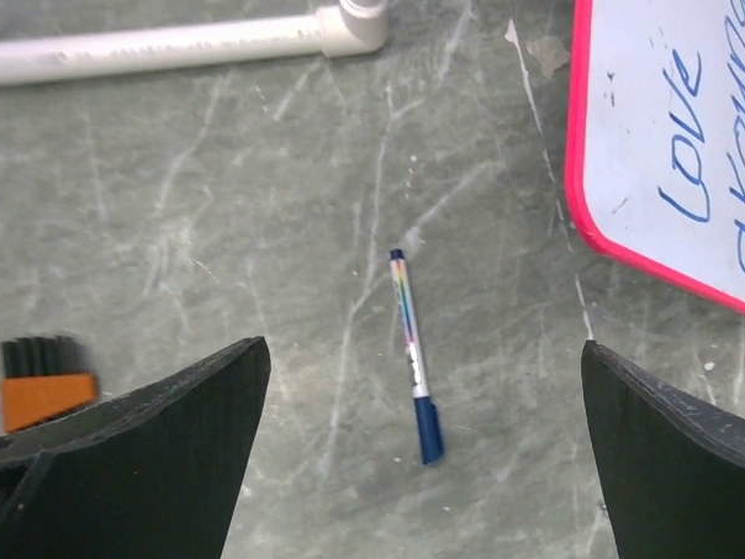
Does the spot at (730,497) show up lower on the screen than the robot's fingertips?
yes
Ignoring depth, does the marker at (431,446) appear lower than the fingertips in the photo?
yes
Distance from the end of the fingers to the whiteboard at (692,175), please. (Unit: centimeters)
19.0 cm
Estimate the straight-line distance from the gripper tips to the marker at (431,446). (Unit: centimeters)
21.1 cm
